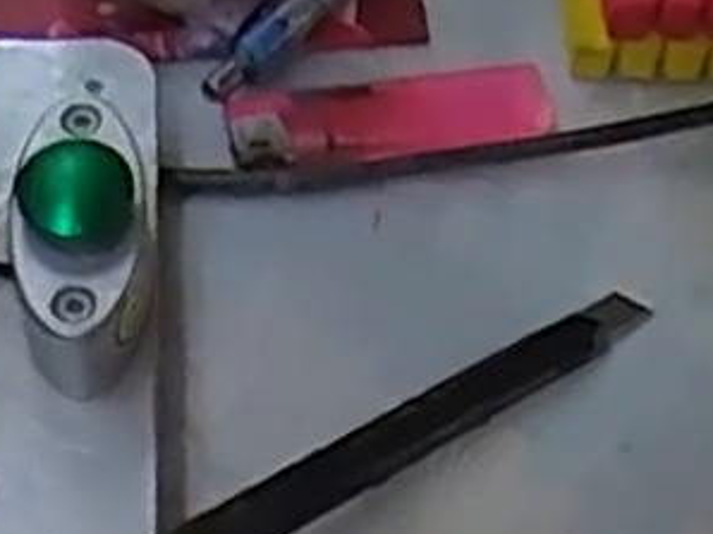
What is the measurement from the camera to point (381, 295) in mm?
361

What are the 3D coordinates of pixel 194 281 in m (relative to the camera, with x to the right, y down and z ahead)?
(-0.037, 0.003, 0.360)

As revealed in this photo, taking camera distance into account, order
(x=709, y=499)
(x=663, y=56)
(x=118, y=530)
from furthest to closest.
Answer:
(x=663, y=56) → (x=709, y=499) → (x=118, y=530)

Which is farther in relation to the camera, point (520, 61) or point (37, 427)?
point (520, 61)

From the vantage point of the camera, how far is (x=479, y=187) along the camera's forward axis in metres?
0.376

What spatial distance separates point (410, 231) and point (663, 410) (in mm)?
70

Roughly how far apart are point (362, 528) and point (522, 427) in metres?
0.043

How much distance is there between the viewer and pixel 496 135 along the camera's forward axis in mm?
380

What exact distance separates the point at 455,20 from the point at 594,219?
7.0 centimetres

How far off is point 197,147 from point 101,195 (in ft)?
0.212

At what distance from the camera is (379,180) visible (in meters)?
0.375

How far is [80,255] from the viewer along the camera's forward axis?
30.6cm

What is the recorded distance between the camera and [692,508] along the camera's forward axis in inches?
13.47

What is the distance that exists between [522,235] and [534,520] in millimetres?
69

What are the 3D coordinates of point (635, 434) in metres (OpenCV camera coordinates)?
(0.060, 0.036, 0.347)

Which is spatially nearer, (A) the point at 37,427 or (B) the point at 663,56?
(A) the point at 37,427

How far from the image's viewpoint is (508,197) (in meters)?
0.375

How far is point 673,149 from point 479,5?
0.064 meters

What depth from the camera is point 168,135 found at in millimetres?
374

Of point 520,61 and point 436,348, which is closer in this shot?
point 436,348

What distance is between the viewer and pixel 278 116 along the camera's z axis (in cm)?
37.5

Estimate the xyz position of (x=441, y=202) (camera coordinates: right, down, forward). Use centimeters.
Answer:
(2.0, -1.5, 37.4)

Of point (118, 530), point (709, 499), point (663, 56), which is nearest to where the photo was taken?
point (118, 530)
